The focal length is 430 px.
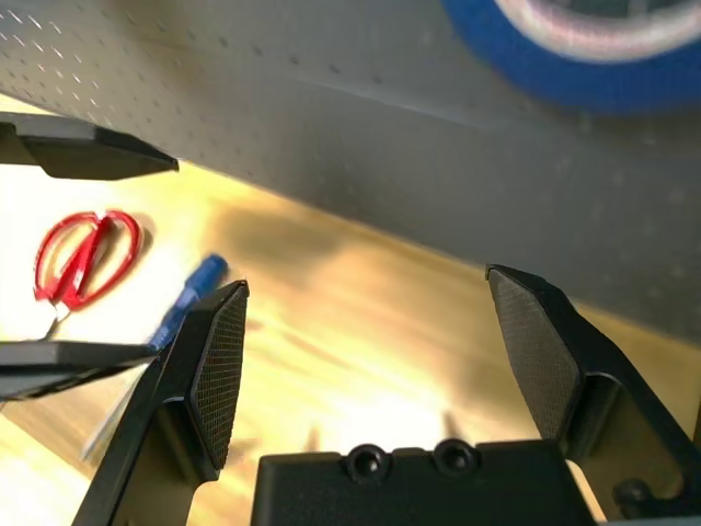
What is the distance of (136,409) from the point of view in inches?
3.04

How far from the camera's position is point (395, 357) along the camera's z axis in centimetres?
30.3

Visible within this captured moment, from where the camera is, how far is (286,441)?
0.279m

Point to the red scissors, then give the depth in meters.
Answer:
(81, 263), 0.355 meters

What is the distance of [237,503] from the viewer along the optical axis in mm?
263

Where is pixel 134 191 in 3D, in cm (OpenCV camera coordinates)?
(-19.8, -6.8, 40.3)

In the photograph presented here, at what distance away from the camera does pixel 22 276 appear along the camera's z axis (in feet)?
1.188

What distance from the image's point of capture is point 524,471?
62mm

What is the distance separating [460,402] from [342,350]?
0.087 m

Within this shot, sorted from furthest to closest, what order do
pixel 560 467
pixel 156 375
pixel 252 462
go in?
pixel 252 462 > pixel 156 375 > pixel 560 467

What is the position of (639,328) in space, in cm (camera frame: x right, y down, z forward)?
(19.9, 4.4, 28.8)

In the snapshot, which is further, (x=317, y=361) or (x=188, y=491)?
(x=317, y=361)

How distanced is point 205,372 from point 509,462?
0.058 meters

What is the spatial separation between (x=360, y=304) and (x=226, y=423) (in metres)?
0.229

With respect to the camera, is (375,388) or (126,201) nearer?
(375,388)

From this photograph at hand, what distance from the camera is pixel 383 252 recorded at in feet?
1.134

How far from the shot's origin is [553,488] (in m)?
0.060

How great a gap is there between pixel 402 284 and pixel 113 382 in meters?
0.225
